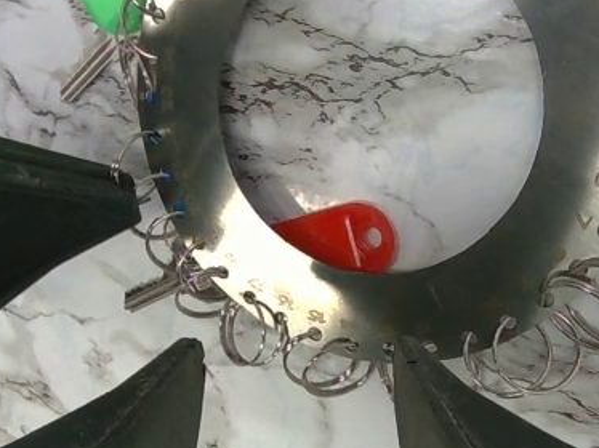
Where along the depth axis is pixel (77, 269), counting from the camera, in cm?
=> 23.9 cm
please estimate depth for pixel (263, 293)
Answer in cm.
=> 19.1 cm
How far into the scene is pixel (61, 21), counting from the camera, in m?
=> 0.212 m
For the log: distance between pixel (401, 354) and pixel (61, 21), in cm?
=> 15.7 cm
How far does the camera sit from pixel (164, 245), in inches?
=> 8.5 in
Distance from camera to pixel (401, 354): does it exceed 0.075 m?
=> yes
